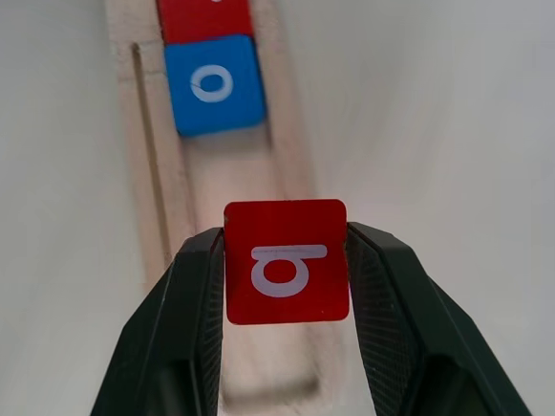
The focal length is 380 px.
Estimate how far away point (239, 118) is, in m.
0.137
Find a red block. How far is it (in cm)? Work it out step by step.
Location: (200, 10)
Opposite edges: (158, 11), (248, 1)
Size in the image = √((248 - 158)² + (11 - 1)²) = 91 px
True size ≈ 3.4 cm
Distance from the camera = focal length × true size / size in the image = 380 × 3.4 / 91 = 14.2 cm
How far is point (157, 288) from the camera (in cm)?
7.0
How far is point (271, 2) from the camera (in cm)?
14.9
